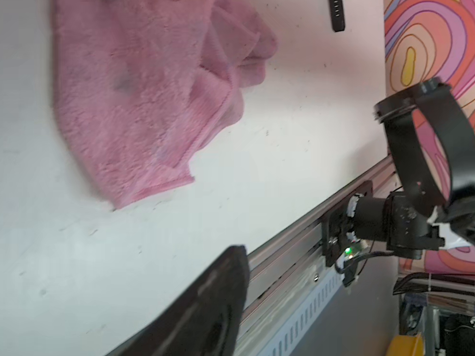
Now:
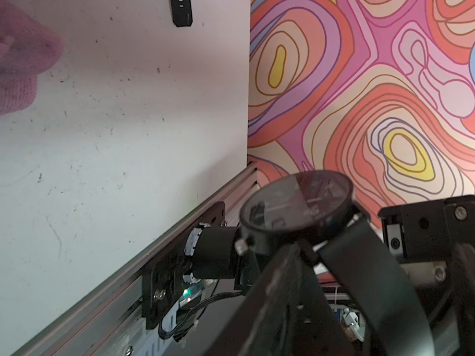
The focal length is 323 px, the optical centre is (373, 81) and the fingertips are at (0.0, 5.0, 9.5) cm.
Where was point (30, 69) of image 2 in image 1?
[265, 55]
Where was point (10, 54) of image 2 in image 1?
[258, 44]
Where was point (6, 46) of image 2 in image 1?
[257, 38]
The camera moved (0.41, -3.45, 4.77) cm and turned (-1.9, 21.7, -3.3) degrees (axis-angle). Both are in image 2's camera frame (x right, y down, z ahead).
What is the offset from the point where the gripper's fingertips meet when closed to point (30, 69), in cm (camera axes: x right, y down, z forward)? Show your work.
In image 1: (265, 55)
Lens distortion: small
Without the rotation = (265, 55) rotated by (1.9, -21.7, 3.3) degrees = (102, 25)
Disparity in x = 102 - 30 = 72 px
Pixels from centre = 102 - 373 = -271 px
Depth = (focal length * move right - pixels from centre * move ahead) / disparity = (323 * 0.41 - (-271) * 4.77) / 72 = (132.43 - (-1292.67)) / 72 = 1425.1 / 72 = 19.8 cm
Right of the camera = (x - centre x) * depth / focal length = (30 - 373) * 19.8 / 323 = -21.0 cm
Down from the camera = (y - centre y) * depth / focal length = (69 - 81) * 19.8 / 323 = -0.7 cm
From the fingertips = (right, down, depth) - fingertips = (-21.0, -0.7, 19.8) - (0.0, 5.0, 9.5) = (-21.0, -5.7, 10.3) cm
Between the fingers? no
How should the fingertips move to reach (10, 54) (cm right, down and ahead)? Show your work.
In image 1: (258, 44)
Lens distortion: small
Without the rotation = (258, 44) rotated by (1.9, -21.7, 3.3) degrees = (92, 10)
Disparity in x = 92 - 10 = 82 px
Pixels from centre = 92 - 373 = -281 px
Depth = (focal length * move right - pixels from centre * move ahead) / disparity = (323 * 0.41 - (-281) * 4.77) / 82 = (132.43 - (-1340.37)) / 82 = 1472.8 / 82 = 18.0 cm
Right of the camera = (x - centre x) * depth / focal length = (10 - 373) * 18.0 / 323 = -20.2 cm
Down from the camera = (y - centre y) * depth / focal length = (54 - 81) * 18.0 / 323 = -1.5 cm
From the fingertips = (right, down, depth) - fingertips = (-20.2, -1.5, 18.0) - (0.0, 5.0, 9.5) = (-20.2, -6.5, 8.5) cm
Between the fingers? no
